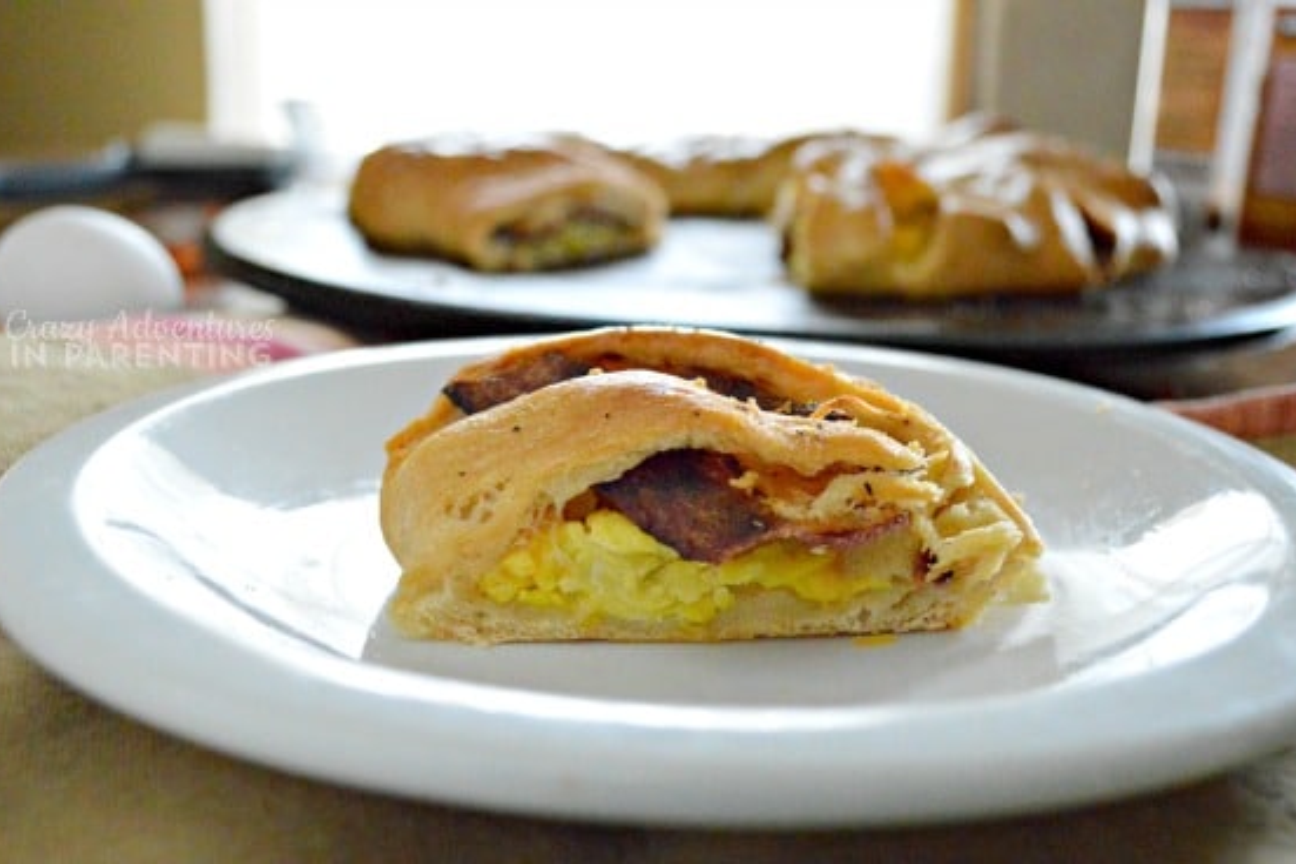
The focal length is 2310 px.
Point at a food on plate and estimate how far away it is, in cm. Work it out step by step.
Pixel: (686, 498)
Opposite edges: (386, 484), (1029, 522)
Size in pixels = √((1029 − 386)² + (522 − 484)²) = 644 px
True size ≈ 11.0 cm
Depth = focal length × true size / size in pixels = 2310 × 11.0 / 644 = 39.5 cm
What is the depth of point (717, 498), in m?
0.389
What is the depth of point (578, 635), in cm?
39.1
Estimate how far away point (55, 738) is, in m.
0.353
